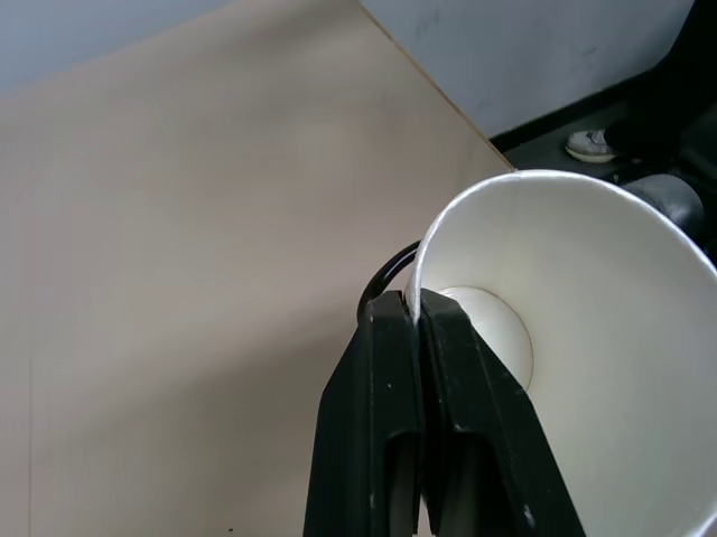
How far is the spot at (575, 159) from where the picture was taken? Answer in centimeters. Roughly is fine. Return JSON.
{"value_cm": 119}
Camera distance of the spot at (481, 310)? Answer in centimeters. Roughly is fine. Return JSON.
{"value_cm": 15}
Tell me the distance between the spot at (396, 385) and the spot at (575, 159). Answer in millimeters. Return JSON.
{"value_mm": 1301}
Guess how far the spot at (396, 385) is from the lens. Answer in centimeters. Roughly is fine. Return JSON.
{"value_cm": 6}
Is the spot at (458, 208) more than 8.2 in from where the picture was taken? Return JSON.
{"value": false}
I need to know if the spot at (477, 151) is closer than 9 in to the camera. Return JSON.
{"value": false}
